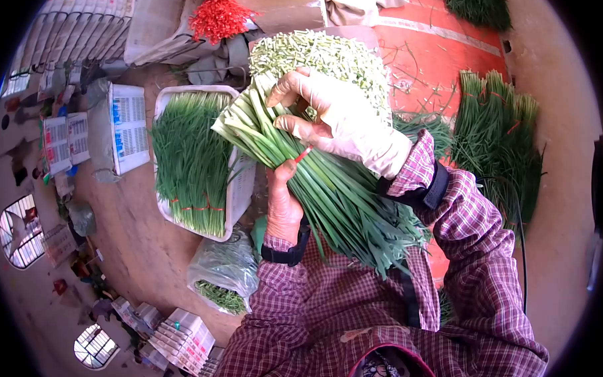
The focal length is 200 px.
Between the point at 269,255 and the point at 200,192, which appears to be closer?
the point at 269,255

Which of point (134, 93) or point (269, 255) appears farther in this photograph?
point (134, 93)

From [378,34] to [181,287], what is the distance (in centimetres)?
267.0

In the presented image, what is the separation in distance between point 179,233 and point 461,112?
2168 mm

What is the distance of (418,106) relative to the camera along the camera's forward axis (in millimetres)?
867

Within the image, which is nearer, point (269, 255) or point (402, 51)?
point (269, 255)

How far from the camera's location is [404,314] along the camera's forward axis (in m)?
0.34

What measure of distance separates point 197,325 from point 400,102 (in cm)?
274.2

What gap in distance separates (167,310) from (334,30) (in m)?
3.39

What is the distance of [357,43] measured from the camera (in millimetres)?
514

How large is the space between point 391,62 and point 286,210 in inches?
37.92

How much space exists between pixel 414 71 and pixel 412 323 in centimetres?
106.5

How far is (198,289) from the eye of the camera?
120.7 centimetres

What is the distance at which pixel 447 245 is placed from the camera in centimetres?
23.0

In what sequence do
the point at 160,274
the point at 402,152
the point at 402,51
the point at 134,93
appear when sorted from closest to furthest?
the point at 402,152 < the point at 402,51 < the point at 134,93 < the point at 160,274

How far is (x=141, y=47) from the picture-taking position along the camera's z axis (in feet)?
2.03

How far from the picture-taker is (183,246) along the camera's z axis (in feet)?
4.93

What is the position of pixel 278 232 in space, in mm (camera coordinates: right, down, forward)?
(-36, 69, 312)

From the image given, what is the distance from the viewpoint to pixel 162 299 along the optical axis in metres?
1.97

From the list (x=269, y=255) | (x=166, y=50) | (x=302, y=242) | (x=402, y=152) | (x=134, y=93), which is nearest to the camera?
(x=402, y=152)

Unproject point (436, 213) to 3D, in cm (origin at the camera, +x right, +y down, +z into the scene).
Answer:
(15.4, 2.9, 19.5)

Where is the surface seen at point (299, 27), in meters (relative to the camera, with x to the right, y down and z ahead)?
(-0.005, -0.670, 0.656)

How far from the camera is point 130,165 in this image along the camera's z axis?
41.53 inches
